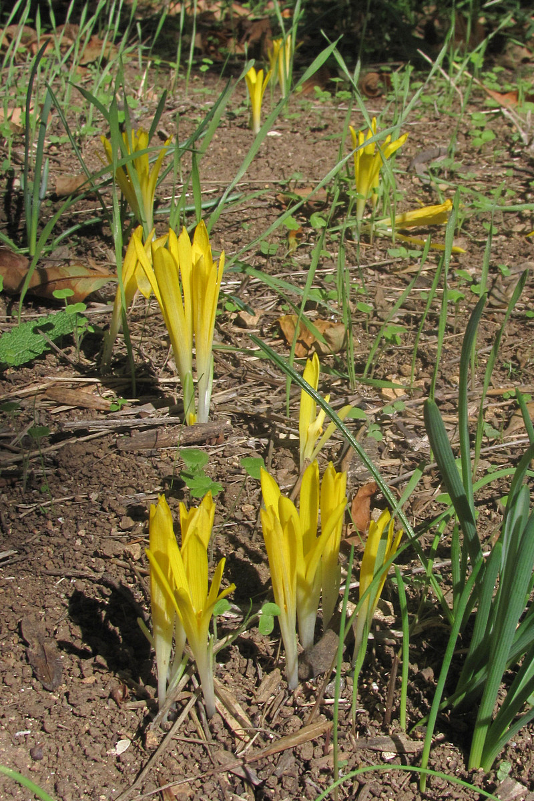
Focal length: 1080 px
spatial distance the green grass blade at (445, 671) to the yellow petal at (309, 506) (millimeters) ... 97
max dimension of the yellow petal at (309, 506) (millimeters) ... 45
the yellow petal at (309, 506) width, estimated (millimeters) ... 9
